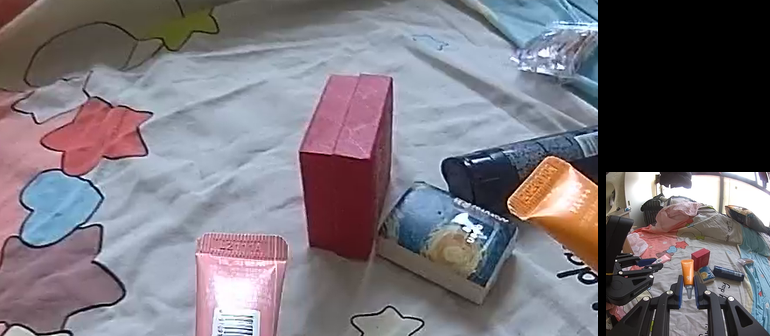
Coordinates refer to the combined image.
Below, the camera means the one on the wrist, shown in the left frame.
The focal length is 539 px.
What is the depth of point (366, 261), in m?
0.271
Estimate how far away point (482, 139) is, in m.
0.321
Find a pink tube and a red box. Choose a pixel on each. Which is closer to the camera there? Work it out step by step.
Pink tube: pixel (239, 330), depth ≈ 12.0 cm
Red box: pixel (348, 173), depth ≈ 23.5 cm
Comparison: 12.0 < 23.5
Answer: pink tube
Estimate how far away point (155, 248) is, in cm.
29.2
